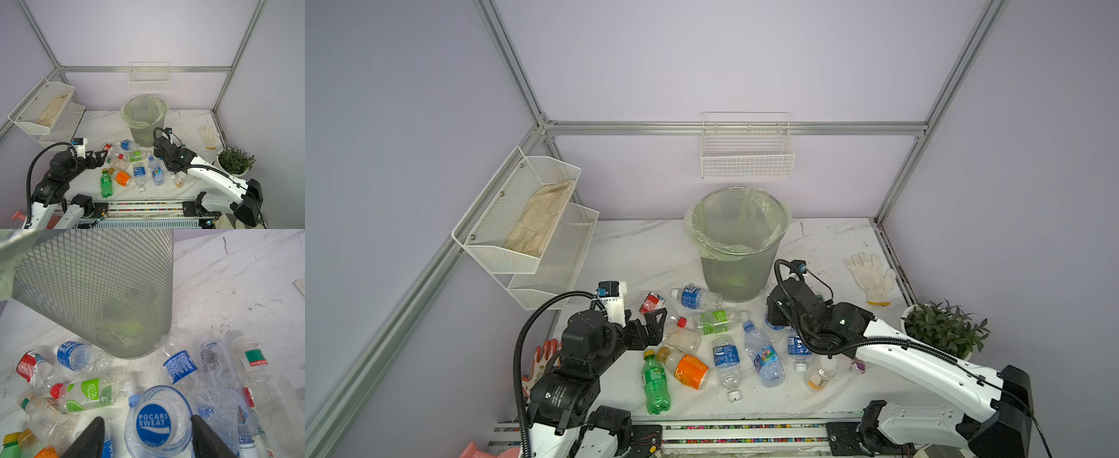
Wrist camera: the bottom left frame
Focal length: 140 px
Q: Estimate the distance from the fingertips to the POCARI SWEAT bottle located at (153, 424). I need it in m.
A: 0.007 meters.
